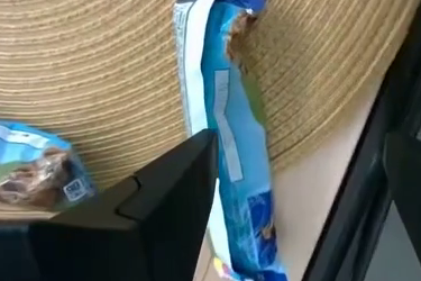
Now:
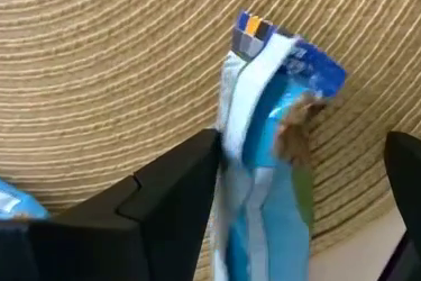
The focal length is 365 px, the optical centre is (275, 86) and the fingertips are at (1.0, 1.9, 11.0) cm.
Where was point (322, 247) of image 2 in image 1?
[279, 168]
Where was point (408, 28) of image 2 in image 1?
out of view
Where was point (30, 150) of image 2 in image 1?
[54, 100]
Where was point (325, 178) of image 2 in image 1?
[275, 112]
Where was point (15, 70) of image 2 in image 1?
[36, 35]
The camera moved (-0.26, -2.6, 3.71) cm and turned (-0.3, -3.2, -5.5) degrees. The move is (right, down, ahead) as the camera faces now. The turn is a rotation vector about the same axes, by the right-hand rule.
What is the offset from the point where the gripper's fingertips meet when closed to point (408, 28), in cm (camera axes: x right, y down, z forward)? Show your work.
Same point in image 1: out of view, so can't triangulate
Estimated depth ~ 11.5 cm
Right of the camera = (x - centre x) * depth / focal length = (408 - 275) * 11.5 / 365 = 4.2 cm
Down from the camera = (y - centre y) * depth / focal length = (28 - 86) * 11.5 / 365 = -1.8 cm
Offset = (right, down, depth) - fingertips = (4.2, -1.8, 11.5) - (1.0, 1.9, 11.0) = (3.2, -3.7, 0.5) cm
Between the fingers? no
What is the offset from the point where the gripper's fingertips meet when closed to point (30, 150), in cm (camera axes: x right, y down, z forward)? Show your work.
Same point in image 1: (54, 100)
Lens distortion: small
Without the rotation = (54, 100) rotated by (0.3, 3.2, 5.5) degrees = (81, 78)
Disparity in y = 78 - 150 = -72 px
Pixels from centre = 78 - 86 = -8 px
Depth = (focal length * move down - pixels from centre * move ahead) / disparity = (365 * (-2.6) - (-8) * 3.71) / (-72) = (-949 - (-29.68)) / (-72) = -919.32 / (-72) = 12.8 cm
Right of the camera = (x - centre x) * depth / focal length = (30 - 275) * 12.8 / 365 = -8.6 cm
Down from the camera = (y - centre y) * depth / focal length = (150 - 86) * 12.8 / 365 = 2.2 cm
Offset = (right, down, depth) - fingertips = (-8.6, 2.2, 12.8) - (1.0, 1.9, 11.0) = (-9.6, 0.3, 1.8) cm
Between the fingers? no
